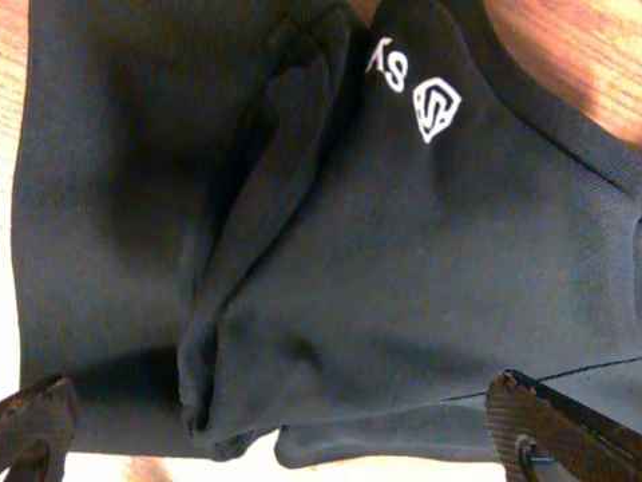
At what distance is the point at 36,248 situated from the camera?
144 mm

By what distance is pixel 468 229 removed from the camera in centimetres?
17.0

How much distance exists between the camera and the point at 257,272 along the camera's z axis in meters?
0.162

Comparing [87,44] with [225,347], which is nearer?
[87,44]

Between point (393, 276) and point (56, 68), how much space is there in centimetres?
13.7

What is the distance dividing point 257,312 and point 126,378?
0.060m

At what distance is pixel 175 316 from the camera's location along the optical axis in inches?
6.41

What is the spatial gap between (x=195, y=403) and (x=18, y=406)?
110 mm

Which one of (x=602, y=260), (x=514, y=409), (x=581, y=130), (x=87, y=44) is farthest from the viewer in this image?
(x=602, y=260)

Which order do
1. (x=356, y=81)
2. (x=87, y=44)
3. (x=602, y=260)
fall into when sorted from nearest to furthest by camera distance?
(x=87, y=44)
(x=356, y=81)
(x=602, y=260)

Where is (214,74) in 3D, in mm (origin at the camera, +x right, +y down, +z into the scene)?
(-35, -55, 141)

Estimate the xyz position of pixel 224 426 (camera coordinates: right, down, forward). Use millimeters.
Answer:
(-40, 77, 176)

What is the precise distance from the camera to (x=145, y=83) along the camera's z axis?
0.137 m

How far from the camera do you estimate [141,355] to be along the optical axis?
0.166 metres

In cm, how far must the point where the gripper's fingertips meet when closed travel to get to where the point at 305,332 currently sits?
8.0

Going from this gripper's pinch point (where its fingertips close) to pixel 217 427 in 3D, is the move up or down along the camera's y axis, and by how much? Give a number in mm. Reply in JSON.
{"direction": "down", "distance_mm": 43}

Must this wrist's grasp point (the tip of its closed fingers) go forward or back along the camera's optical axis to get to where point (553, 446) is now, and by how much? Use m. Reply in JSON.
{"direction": "back", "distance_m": 0.019}

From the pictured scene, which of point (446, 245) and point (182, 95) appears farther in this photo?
point (446, 245)

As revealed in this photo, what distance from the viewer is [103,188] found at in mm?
143

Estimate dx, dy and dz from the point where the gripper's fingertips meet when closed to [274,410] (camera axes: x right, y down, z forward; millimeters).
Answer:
(-10, 37, 85)

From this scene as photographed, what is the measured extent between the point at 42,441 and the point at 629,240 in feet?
0.709

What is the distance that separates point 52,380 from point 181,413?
0.106 metres

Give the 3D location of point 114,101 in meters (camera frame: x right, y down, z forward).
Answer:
(-0.067, -0.045, 0.135)

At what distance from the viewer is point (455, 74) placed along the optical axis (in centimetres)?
15.3

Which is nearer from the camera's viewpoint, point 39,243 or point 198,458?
point 39,243

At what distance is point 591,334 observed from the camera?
0.206m

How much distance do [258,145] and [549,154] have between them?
0.362 ft
